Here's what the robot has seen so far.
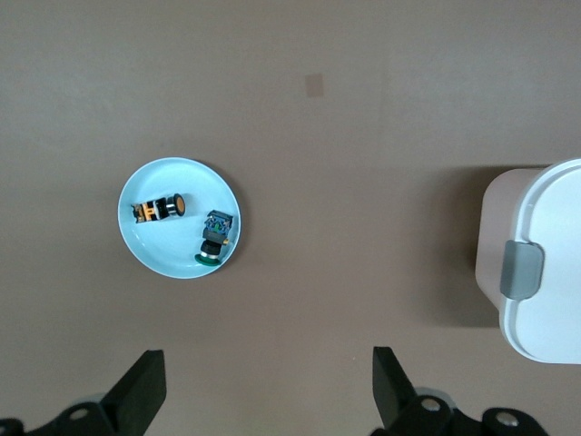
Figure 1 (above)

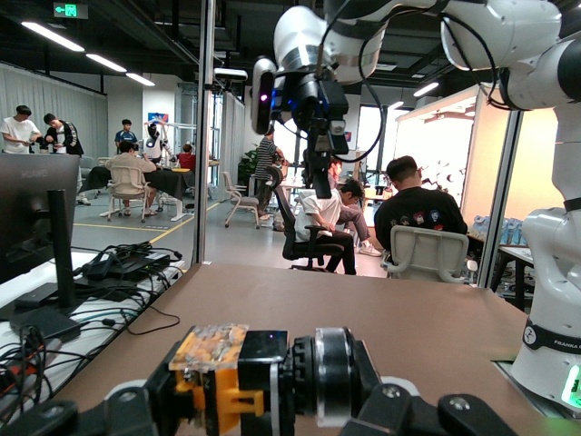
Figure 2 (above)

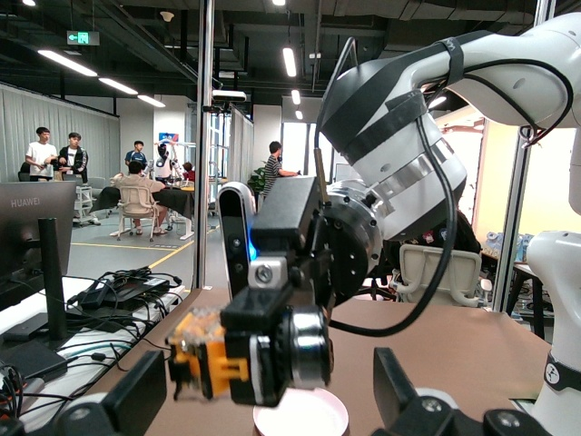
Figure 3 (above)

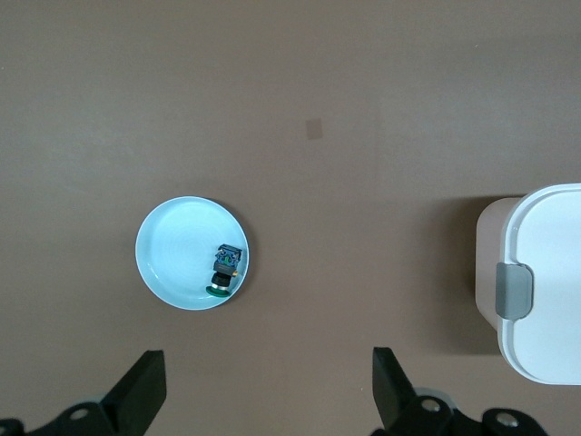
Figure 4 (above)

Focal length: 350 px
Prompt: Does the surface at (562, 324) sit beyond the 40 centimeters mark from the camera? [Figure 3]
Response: Yes.

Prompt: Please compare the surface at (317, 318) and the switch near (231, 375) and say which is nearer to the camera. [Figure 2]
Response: switch near (231, 375)

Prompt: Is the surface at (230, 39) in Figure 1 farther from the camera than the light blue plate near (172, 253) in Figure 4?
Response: No.

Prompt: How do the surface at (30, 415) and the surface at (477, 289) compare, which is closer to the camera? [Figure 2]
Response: surface at (30, 415)

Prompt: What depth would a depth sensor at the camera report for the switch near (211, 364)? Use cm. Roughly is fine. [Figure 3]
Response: 15

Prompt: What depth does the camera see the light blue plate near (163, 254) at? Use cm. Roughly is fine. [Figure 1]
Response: 55

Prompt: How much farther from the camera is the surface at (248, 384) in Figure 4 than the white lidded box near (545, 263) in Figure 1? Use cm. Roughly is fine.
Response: 22

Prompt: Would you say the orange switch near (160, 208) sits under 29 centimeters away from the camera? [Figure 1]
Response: No.

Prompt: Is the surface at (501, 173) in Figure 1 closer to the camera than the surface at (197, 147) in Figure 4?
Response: Yes.

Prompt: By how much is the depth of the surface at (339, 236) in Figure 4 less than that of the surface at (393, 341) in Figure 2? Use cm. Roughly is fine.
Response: 39

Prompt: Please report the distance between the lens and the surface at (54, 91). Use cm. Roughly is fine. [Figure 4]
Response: 56

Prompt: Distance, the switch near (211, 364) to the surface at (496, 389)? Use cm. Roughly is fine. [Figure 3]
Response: 94

